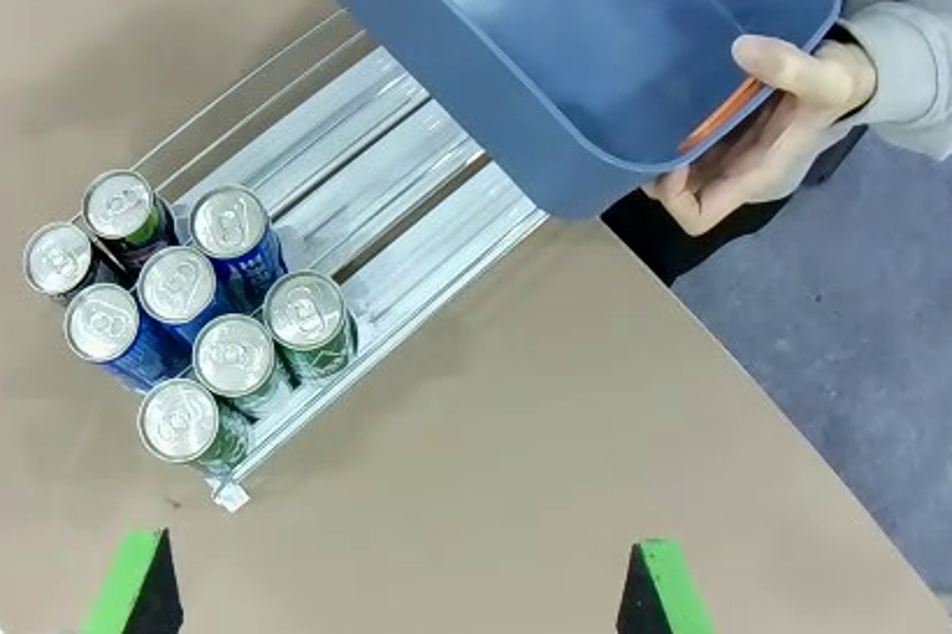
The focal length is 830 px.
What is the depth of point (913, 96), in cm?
39.5
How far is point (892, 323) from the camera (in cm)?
160.4
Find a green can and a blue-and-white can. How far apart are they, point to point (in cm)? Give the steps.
Green can: at (307, 314), depth ≈ 51.6 cm
Blue-and-white can: at (105, 326), depth ≈ 51.4 cm
Difference in the image plane ≈ 13.1 cm
Depth difference = 51.6 − 51.4 = 0.2 cm
Total distance = √(difference in the image plane² + depth difference²) = √(13.1² + 0.2²) = 13.1 cm
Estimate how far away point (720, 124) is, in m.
0.366
